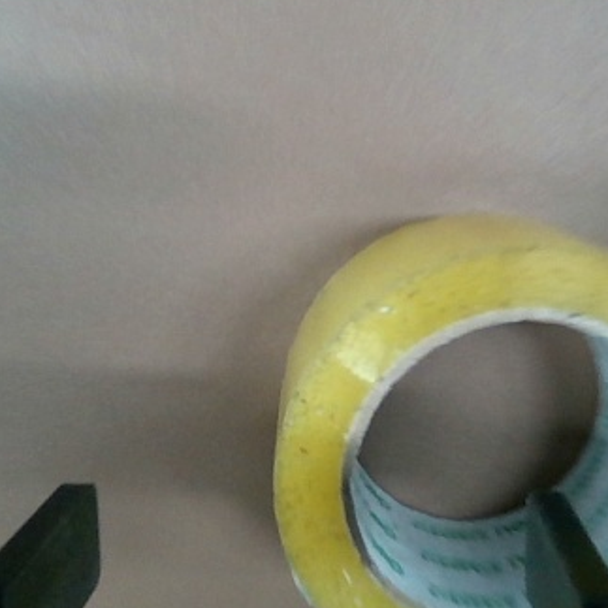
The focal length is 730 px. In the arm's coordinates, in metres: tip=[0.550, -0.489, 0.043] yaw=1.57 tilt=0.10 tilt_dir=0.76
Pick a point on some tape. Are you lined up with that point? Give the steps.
Tape: at (422, 590)
Spot straight below the gripper: (314, 530)
Gap right in the picture ≈ 0.026 m
Gap up in the picture ≈ -0.022 m
Picture right, in the arm's axes = (cos(yaw), sin(yaw)) = (cos(1.57), sin(1.57)) = (0.001, 1.000)
Picture up, in the arm's axes = (-sin(yaw), cos(yaw)) = (-1.000, 0.001)
Move = gap right * picture right + gap up * picture up = 0.026 * (0.001, 1.000) + (-0.022) * (-1.000, 0.001) = (0.022, 0.026) m
Target = tip + move = (0.550, -0.489) + (0.022, 0.026) = (0.572, -0.463) m
Distance to move = sqrt(0.022^2 + 0.026^2) = 0.034 m
Lined up (within 0.02 m)? 0.034 >= 0.02, so no
